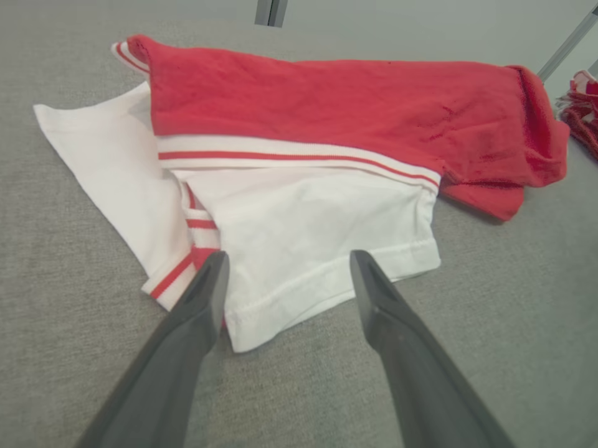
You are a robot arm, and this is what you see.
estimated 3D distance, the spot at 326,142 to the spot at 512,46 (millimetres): 1108
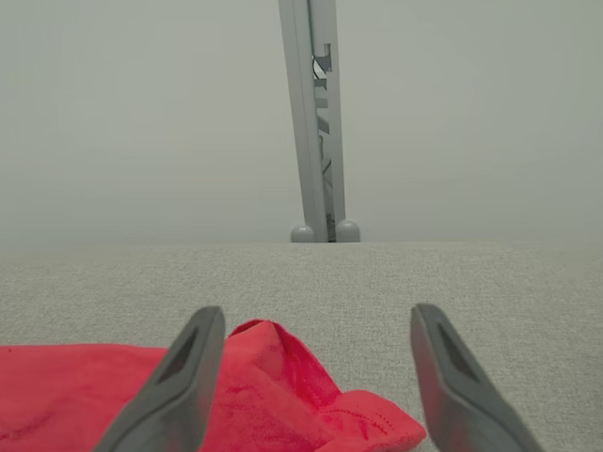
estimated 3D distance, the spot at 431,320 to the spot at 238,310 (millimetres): 269
